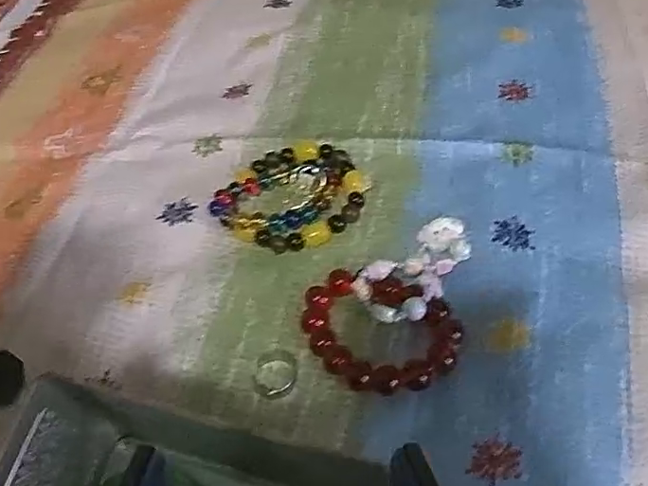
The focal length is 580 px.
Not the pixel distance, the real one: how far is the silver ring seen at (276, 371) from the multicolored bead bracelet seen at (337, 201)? 10.5 cm
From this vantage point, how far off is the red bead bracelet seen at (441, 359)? 24.8 cm
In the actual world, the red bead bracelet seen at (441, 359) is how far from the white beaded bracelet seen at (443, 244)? 6.3 cm
